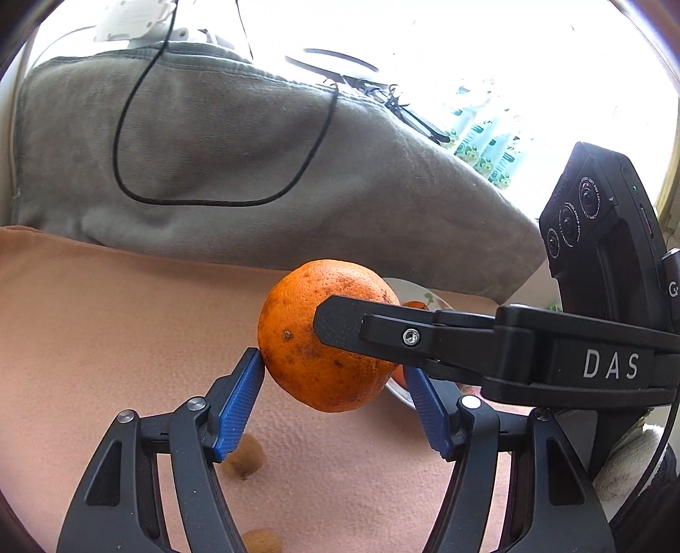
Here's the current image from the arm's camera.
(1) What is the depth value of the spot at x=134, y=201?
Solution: 17 centimeters
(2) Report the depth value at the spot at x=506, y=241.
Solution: 34 centimeters
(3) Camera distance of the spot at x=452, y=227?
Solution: 29 centimeters
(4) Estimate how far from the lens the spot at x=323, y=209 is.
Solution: 22 centimeters
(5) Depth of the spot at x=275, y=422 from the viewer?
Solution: 16 centimeters
